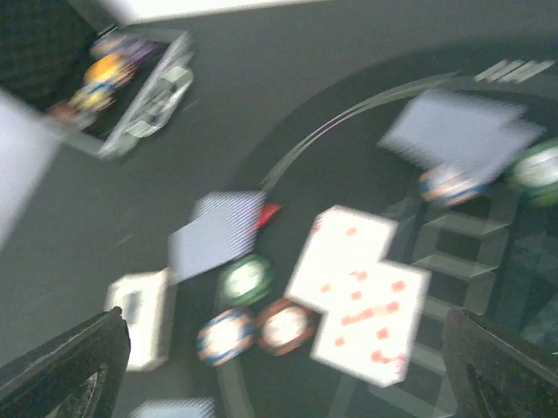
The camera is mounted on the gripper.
the green chip located at column 245, row 282 lateral offset from jaws: 1.3 inches to the left
jaw tips to the green chip located at column 245, row 282 forward along the gripper's axis: 7.2 inches
